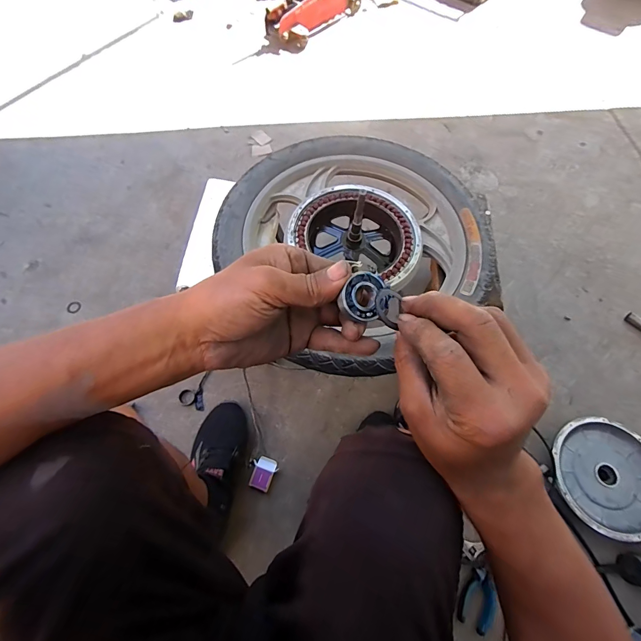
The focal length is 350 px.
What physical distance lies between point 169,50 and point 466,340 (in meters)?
1.553

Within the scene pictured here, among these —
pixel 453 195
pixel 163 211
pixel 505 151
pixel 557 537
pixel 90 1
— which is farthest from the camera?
pixel 90 1

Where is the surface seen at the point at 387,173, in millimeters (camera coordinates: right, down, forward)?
(121, -267, 644)

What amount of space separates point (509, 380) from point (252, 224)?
0.476 m

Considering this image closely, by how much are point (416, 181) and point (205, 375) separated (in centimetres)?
57.5

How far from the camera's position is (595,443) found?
710mm

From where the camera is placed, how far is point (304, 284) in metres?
0.229

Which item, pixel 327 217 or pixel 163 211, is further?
pixel 163 211

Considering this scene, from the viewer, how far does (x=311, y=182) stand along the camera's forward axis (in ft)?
2.058

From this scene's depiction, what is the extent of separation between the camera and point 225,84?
49.11 inches

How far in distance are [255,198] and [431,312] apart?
0.449 m

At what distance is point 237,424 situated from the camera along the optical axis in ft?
2.370

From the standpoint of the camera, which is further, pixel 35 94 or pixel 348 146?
pixel 35 94

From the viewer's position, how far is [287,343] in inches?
10.45

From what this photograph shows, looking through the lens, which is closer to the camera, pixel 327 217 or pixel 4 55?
pixel 327 217

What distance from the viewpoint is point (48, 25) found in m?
1.201

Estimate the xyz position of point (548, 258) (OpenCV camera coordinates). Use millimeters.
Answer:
(595, -161, 928)

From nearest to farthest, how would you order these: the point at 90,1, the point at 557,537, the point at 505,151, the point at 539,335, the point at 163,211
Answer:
the point at 557,537 → the point at 539,335 → the point at 163,211 → the point at 505,151 → the point at 90,1

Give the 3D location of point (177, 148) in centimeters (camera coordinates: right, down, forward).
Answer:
(-41.0, -49.5, 102.0)

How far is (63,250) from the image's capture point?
89.9 cm

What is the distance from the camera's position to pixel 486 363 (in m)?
0.205

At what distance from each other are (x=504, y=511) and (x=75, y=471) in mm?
290

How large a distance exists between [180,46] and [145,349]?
1496 millimetres
